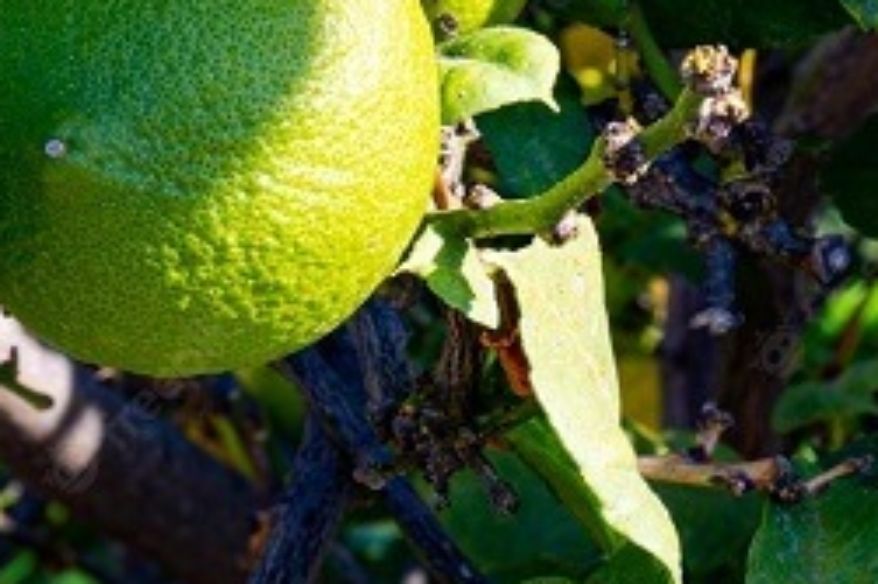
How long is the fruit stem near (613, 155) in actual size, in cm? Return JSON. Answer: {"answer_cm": 4.4}
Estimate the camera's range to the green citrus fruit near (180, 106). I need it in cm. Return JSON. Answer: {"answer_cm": 52.4}
